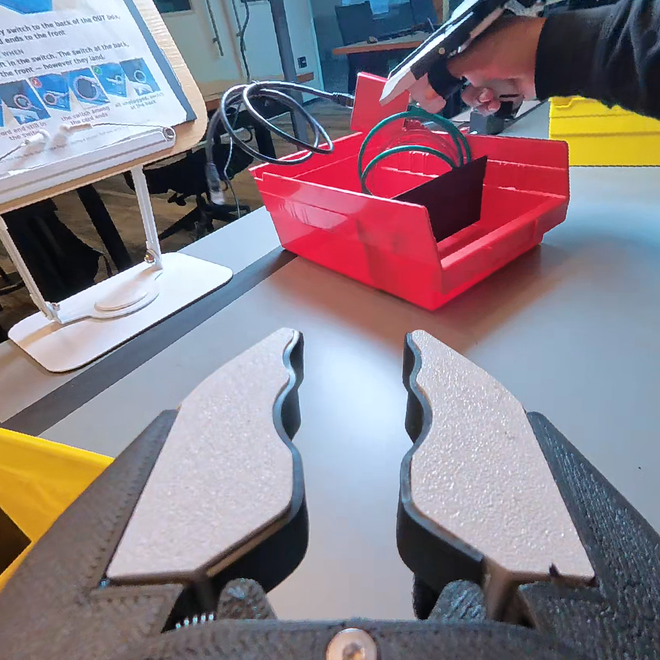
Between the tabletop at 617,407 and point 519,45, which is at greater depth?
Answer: point 519,45
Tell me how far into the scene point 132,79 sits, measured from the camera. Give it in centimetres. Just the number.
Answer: 46.4
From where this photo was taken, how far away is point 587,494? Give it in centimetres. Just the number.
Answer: 7.0
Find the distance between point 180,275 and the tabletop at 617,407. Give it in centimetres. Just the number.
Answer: 49.6
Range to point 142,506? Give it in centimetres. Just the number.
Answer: 7.2
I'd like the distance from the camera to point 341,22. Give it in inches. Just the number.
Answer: 137.6
